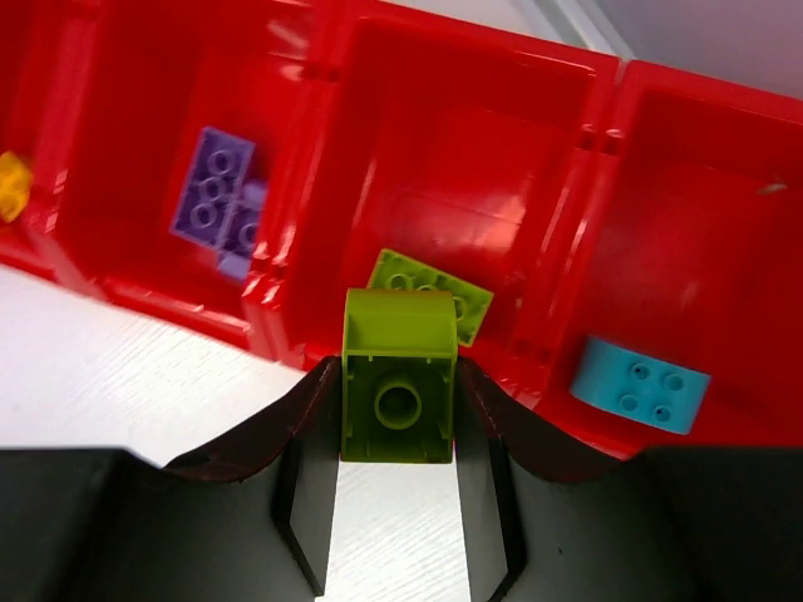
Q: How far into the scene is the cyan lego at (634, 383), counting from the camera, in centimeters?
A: About 23.5 cm.
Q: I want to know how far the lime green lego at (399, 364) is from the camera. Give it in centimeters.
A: Depth: 13.8 cm.
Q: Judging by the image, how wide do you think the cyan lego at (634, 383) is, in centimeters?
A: Around 3.1 cm, I'd say.
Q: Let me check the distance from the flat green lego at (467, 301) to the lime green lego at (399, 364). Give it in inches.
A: It comes to 5.0 in.
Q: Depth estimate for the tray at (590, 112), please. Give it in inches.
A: That's 7.6 in.
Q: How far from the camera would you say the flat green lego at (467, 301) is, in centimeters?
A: Depth: 25.8 cm.
